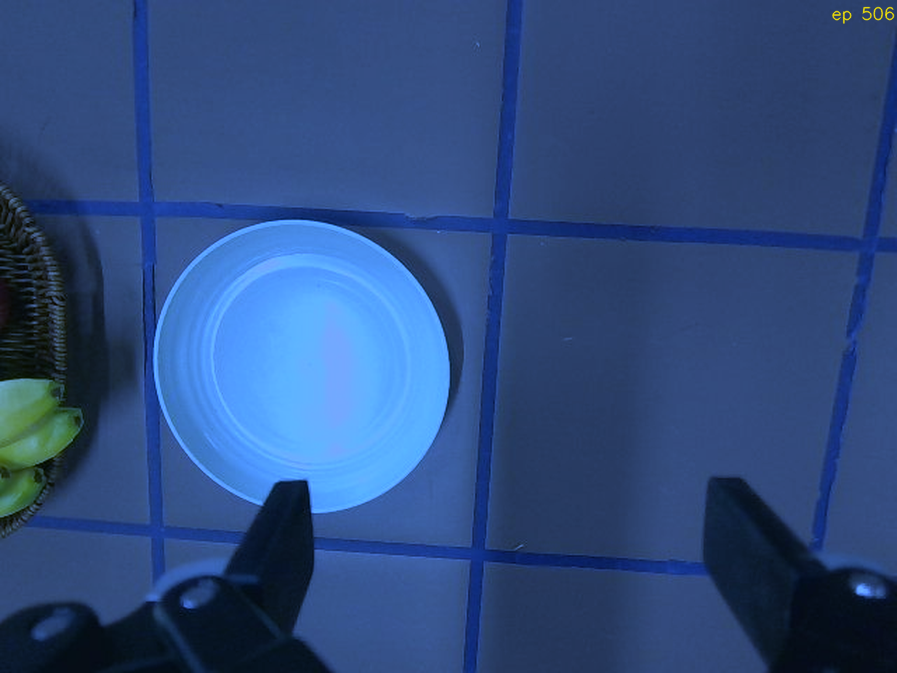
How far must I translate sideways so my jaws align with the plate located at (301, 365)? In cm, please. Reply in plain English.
My estimate is 12.6cm to the left.
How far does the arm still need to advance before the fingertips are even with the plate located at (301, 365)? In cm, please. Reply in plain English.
Around 28.4cm forward.
